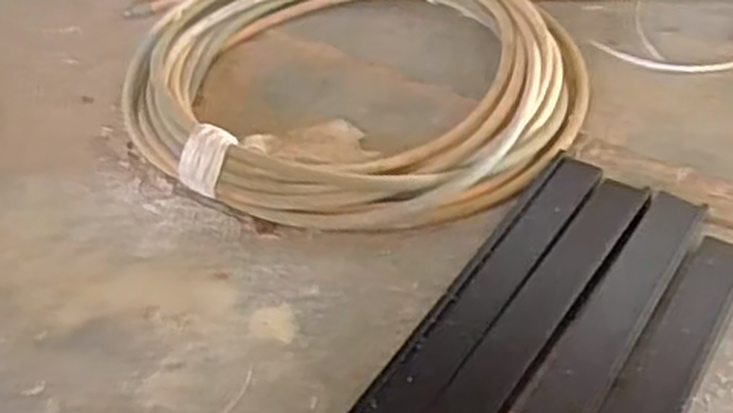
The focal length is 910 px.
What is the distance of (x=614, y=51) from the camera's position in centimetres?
95.5

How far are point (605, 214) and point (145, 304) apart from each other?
0.402m

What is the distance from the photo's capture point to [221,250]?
0.817 m

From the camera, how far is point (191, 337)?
29.64 inches

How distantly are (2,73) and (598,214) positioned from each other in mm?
657

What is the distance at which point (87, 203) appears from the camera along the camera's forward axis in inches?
33.89

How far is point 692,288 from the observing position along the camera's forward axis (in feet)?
2.349

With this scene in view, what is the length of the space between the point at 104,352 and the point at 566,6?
616 mm

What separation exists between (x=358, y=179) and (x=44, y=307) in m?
0.294

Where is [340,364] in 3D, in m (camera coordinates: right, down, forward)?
(-0.020, 0.124, 0.720)

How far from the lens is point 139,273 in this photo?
2.664 ft

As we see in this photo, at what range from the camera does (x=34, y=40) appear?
3.402ft

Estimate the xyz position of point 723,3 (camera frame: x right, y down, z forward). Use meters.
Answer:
(0.401, -0.228, 1.003)

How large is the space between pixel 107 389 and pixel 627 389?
0.398 meters

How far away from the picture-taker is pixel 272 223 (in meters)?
0.826

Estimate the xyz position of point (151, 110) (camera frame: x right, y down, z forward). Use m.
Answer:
(-0.216, -0.098, 0.917)

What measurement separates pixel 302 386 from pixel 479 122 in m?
0.293

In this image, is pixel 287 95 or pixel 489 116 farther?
pixel 287 95

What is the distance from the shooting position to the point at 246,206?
83.2 cm

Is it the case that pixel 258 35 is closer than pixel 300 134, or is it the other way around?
pixel 300 134
